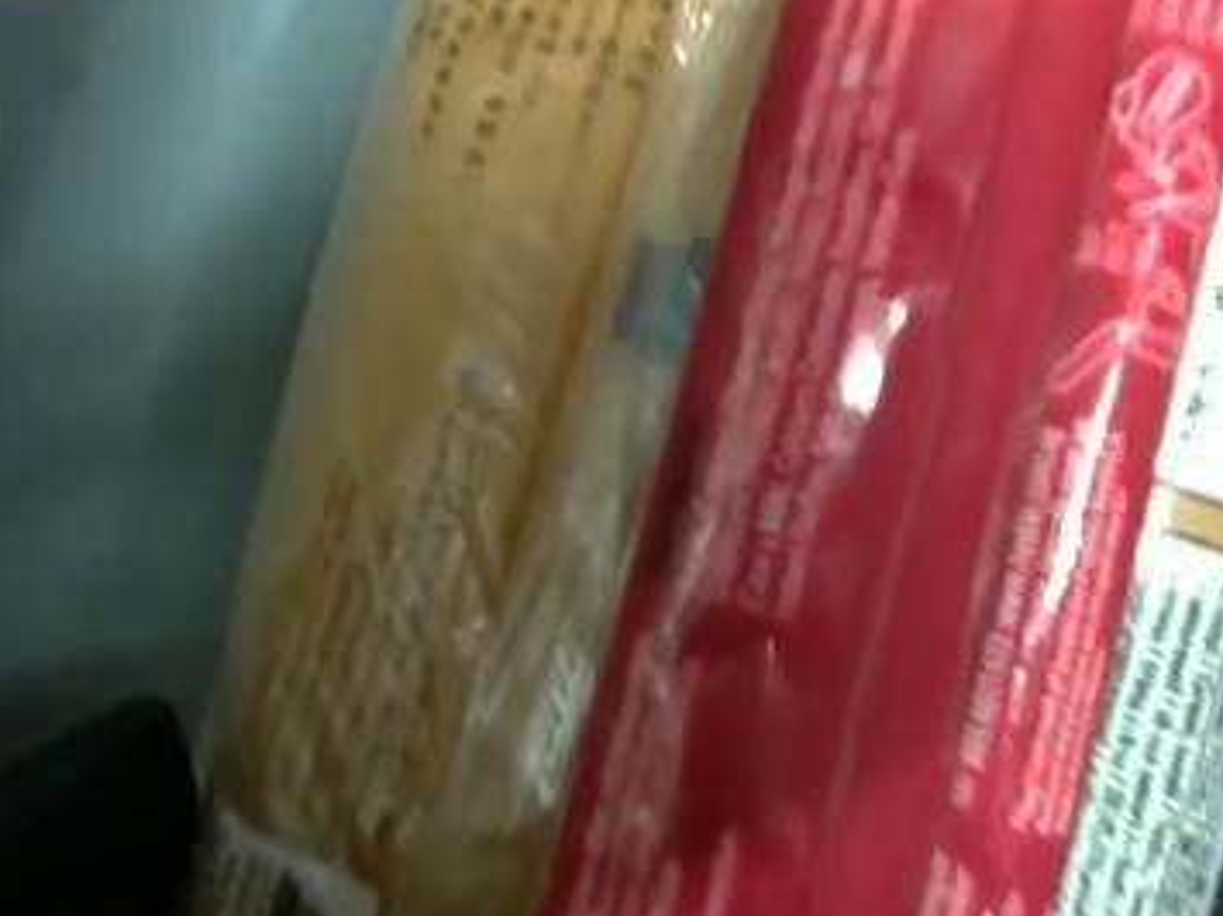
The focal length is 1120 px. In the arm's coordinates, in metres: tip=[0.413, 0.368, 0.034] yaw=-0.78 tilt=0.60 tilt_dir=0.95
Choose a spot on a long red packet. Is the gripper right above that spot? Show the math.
Long red packet: pixel (973, 363)
Spot straight below the gripper: (759, 761)
Gap right in the image ≈ 0.016 m
Gap up in the image ≈ 0.030 m
Image right, in the arm's axes = (cos(yaw), sin(yaw)) = (cos(-0.78), sin(-0.78)) = (0.711, -0.703)
Image up, in the arm's axes = (-sin(yaw), cos(yaw)) = (0.703, 0.711)
Move = gap right × image right + gap up × image up = 0.016 × (0.711, -0.703) + 0.030 × (0.703, 0.711) = (0.032, 0.010) m
Goal = tip + move = (0.413, 0.368) + (0.032, 0.010) = (0.445, 0.378) m
Length of the move = √(0.032² + 0.010²) = 0.034 m
Lined up (within 0.02 m)? 0.034 ≥ 0.02, so no
